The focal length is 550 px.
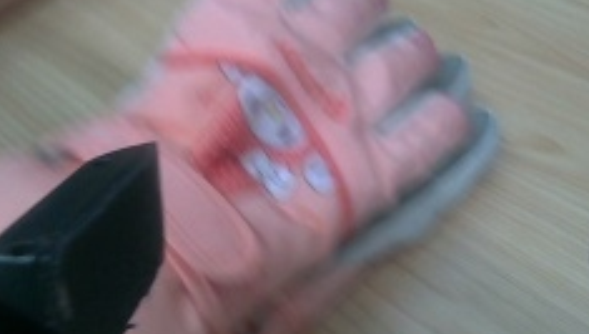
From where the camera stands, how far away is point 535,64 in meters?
0.286

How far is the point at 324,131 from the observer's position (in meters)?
0.178

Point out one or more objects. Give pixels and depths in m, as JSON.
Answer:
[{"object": "glove", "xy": [284, 151], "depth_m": 0.173}]

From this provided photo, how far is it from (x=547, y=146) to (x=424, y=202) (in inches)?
3.21

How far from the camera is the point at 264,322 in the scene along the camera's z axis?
0.182 metres

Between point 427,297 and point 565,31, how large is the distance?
0.602 ft

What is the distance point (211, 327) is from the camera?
150 mm

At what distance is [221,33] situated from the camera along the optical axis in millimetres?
180

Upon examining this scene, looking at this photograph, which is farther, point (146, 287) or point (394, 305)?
point (394, 305)

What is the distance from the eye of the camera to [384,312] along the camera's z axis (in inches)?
8.41

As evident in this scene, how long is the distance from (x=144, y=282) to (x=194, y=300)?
0.061 metres

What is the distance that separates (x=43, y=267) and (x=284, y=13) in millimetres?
146

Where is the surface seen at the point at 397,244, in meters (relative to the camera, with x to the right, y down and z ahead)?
(0.041, 0.031, 0.215)

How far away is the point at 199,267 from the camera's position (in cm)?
14.8

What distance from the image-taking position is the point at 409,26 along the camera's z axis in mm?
218

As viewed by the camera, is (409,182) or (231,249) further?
(409,182)

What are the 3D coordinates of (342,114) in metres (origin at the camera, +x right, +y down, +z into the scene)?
(0.016, -0.018, 0.183)

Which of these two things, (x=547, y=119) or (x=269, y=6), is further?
(x=547, y=119)
